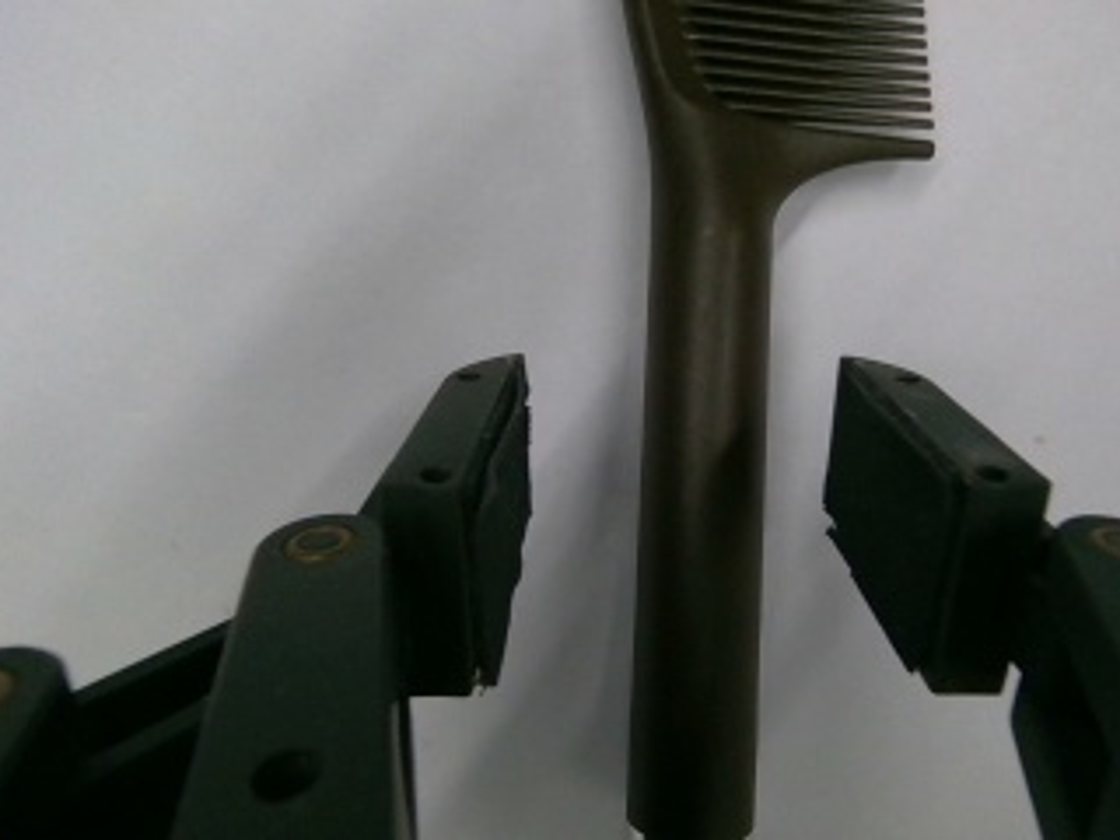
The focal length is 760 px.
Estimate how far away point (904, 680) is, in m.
0.127
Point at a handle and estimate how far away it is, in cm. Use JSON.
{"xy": [691, 754], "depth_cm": 10.7}
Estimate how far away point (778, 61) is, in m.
0.119
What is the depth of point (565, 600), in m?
0.124
